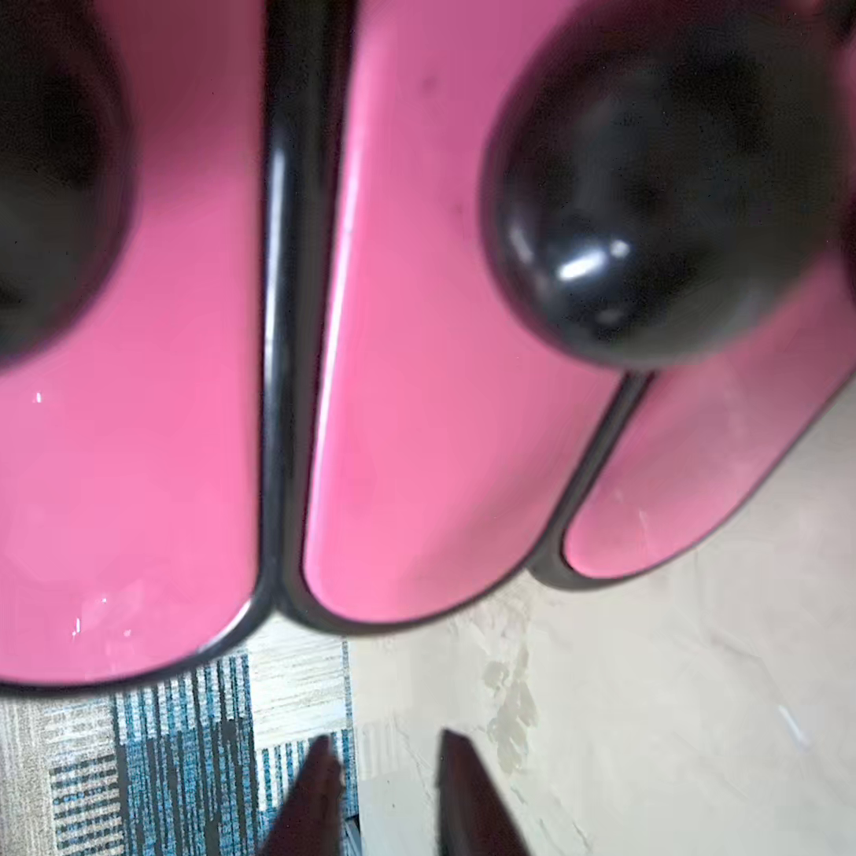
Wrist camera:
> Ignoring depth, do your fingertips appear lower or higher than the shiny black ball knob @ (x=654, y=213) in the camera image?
lower
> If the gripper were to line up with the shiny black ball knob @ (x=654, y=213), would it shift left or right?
right
